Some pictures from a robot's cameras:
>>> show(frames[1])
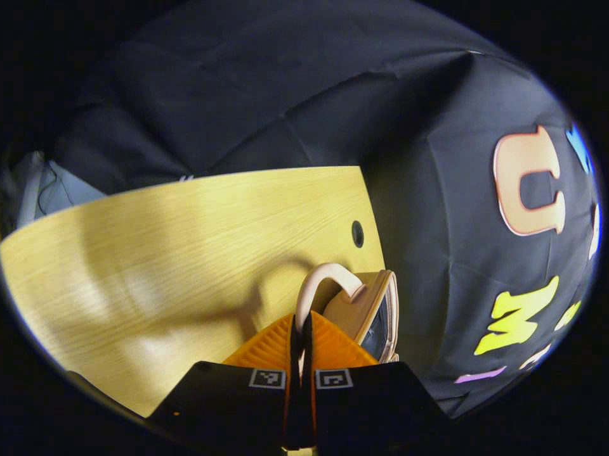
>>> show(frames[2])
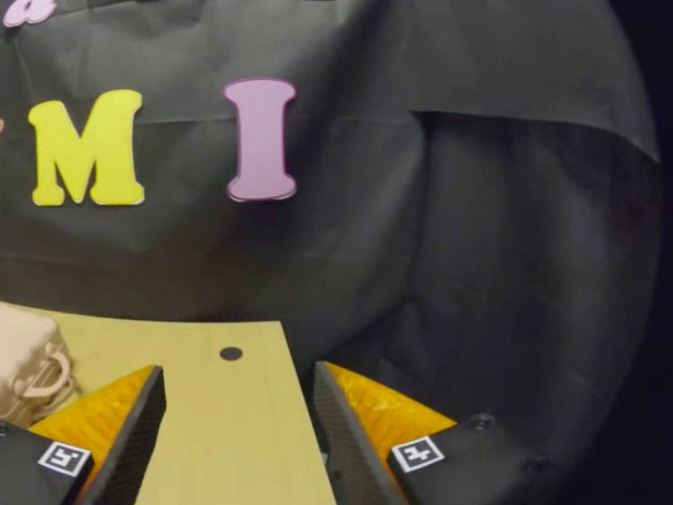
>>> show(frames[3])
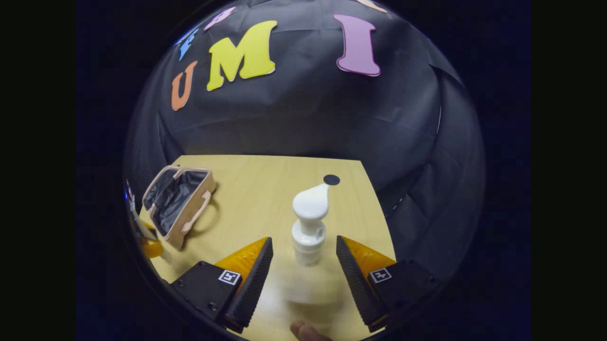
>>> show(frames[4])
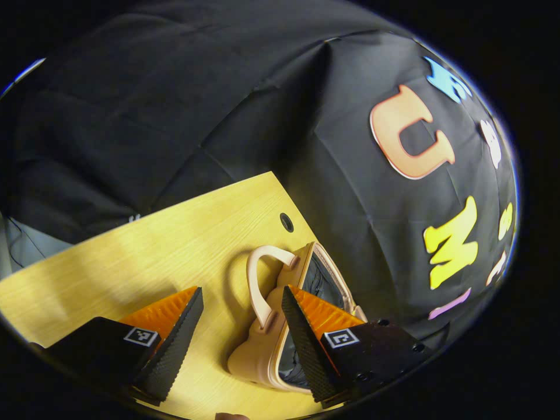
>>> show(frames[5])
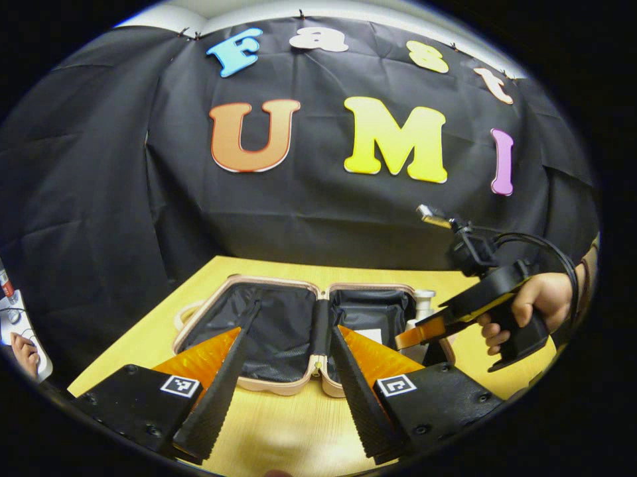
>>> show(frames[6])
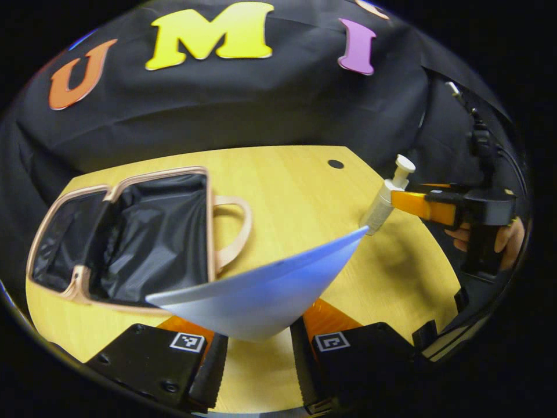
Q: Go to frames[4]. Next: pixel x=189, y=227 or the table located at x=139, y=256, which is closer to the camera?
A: Pretty sure it's the table located at x=139, y=256.
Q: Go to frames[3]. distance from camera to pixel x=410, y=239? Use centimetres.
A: 63.5 cm, roughly.
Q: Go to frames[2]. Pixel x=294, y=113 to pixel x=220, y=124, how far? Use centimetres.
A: ~17.3 cm
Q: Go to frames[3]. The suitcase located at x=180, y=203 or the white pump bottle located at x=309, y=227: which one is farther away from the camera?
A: It's the suitcase.
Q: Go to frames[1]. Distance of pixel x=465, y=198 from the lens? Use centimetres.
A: That's 34.4 cm.
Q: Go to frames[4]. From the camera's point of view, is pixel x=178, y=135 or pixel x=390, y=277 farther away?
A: The more distant is pixel x=390, y=277.
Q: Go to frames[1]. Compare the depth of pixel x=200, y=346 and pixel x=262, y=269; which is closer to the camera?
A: Pixel x=200, y=346, by the look of it.
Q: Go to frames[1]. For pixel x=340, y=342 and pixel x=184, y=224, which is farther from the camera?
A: The more distant is pixel x=184, y=224.
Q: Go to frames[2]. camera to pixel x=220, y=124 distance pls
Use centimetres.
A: It's 69.4 cm away.
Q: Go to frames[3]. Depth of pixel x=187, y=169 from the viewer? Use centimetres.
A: The camera is 44.9 cm from pixel x=187, y=169.
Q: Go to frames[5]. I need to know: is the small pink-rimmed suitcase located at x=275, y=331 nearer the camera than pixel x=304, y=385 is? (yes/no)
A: No
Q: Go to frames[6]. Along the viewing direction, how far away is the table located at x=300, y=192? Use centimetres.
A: 43.2 cm, roughly.
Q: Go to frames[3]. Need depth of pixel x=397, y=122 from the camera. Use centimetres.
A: The camera is 46.8 cm from pixel x=397, y=122.
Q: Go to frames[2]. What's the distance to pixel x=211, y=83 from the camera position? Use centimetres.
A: Depth: 66.7 cm.
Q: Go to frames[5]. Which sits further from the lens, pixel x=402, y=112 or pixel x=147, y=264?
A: Pixel x=147, y=264 is deeper.
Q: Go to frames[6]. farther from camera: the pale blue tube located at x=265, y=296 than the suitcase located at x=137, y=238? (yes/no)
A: No
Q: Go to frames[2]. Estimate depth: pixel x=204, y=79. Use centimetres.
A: It's 66.1 cm away.
